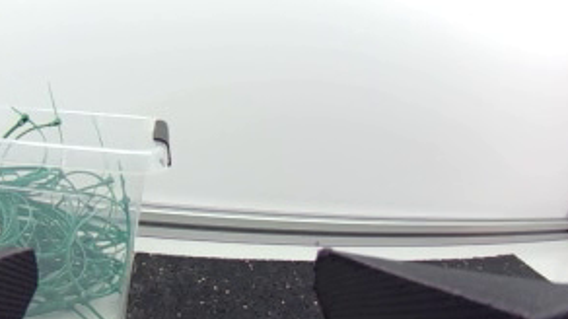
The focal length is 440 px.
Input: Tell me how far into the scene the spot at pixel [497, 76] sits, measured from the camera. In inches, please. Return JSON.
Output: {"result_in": 29.3}
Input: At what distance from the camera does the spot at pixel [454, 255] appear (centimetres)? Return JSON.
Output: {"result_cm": 68.4}
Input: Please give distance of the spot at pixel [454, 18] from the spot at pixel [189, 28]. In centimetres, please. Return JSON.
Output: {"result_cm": 44.5}
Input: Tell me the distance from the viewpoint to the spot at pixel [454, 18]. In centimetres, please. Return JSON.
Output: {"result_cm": 69.2}
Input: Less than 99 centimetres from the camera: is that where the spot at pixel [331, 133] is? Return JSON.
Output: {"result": true}
